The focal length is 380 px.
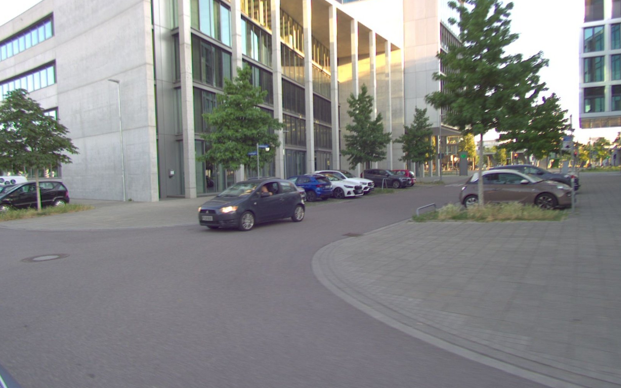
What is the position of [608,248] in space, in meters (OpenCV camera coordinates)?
(5.17, 0.91, 6.82)

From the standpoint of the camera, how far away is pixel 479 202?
1422 cm

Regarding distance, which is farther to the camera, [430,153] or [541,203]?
[430,153]

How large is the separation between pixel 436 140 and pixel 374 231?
194ft

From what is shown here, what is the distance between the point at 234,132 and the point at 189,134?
26.1 feet

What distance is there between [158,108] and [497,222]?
70.2ft

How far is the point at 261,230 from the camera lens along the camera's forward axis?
11.4m

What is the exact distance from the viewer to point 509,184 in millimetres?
13693

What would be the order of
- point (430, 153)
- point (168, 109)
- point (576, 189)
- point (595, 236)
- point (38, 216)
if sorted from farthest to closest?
point (430, 153), point (168, 109), point (38, 216), point (576, 189), point (595, 236)

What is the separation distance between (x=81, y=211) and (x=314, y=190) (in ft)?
38.8

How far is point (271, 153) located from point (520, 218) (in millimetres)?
10628

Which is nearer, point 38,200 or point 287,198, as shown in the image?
point 287,198

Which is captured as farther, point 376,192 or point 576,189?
point 376,192

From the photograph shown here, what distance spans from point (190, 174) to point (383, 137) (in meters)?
13.5

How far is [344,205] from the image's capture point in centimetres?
1913

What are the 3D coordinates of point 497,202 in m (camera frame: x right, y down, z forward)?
(6.68, 0.30, 13.93)

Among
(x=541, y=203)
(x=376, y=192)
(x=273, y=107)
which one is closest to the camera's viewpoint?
(x=541, y=203)

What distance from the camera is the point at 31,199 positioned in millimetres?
19297

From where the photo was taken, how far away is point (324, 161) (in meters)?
57.5

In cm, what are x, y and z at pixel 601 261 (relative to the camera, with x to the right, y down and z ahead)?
(442, 99, 597)

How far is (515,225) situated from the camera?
32.7ft

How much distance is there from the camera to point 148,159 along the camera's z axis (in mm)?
21537

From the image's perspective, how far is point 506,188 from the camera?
13.7 meters
